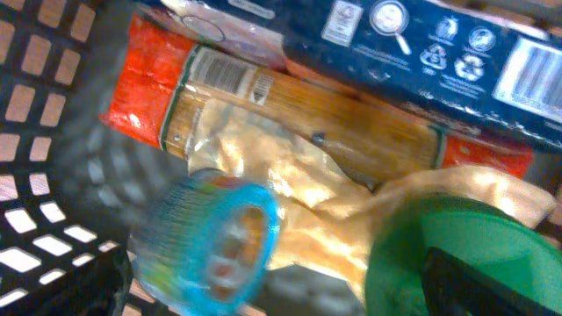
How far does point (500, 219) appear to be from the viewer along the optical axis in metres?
0.092

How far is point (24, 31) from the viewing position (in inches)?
7.12

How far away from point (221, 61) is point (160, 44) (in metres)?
0.048

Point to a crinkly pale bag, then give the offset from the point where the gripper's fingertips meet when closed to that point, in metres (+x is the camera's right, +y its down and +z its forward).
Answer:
(290, 175), offset (0.008, -0.023, 0.090)

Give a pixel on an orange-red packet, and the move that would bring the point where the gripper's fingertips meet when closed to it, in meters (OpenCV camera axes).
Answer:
[263,97], offset (-0.010, -0.075, 0.098)

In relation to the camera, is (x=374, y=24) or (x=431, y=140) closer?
(x=374, y=24)

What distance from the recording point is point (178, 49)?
0.201 metres

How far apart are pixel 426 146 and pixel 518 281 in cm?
10.8

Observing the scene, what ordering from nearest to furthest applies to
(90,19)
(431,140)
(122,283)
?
1. (122,283)
2. (431,140)
3. (90,19)

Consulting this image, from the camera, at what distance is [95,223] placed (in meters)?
0.231

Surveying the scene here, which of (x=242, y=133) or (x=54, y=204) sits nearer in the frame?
(x=242, y=133)

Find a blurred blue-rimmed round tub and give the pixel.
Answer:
(212, 241)

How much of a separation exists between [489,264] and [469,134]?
0.329 ft

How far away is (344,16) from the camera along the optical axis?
0.143m

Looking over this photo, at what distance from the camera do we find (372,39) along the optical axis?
0.142 metres

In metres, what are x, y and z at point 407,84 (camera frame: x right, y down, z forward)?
(0.065, -0.036, 0.142)

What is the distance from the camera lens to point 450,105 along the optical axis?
14.1 centimetres

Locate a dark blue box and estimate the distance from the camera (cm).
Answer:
(421,53), 14.0 cm

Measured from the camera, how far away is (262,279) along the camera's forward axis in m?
0.228

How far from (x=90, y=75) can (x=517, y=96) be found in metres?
0.285

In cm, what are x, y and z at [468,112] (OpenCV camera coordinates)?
(9.4, -2.2, 14.0)
